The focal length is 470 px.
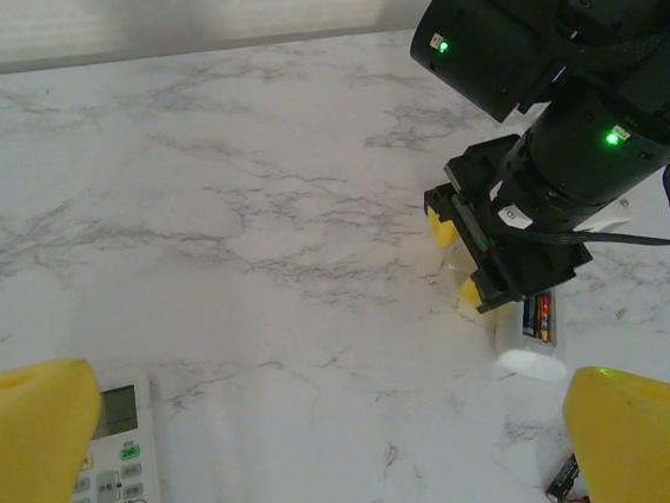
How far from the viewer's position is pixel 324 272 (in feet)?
1.191

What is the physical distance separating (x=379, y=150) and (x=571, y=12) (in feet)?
0.866

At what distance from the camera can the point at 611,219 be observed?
28.4 cm

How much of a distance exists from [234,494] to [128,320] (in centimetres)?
13.6

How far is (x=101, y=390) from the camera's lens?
0.281 m

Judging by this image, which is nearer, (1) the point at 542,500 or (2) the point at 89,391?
(2) the point at 89,391

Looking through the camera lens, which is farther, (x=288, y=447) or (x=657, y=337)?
(x=657, y=337)

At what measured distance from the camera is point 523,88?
0.207 m

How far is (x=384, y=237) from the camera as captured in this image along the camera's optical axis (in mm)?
388

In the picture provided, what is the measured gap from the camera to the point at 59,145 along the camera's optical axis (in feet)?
1.301

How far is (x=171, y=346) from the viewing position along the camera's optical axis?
0.317 metres

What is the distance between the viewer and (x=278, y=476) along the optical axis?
283 millimetres

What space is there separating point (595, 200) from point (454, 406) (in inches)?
6.58

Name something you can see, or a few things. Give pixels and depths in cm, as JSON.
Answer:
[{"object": "marble bench", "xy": [245, 257], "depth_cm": 36.1}, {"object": "white remote", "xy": [529, 358], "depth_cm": 33.0}]

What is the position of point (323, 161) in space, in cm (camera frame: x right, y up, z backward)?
(-1.1, 8.3, -42.5)

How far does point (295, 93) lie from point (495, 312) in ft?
0.937

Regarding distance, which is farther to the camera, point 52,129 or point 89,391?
point 52,129

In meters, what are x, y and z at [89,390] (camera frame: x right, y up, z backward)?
(-0.050, -0.028, -0.093)
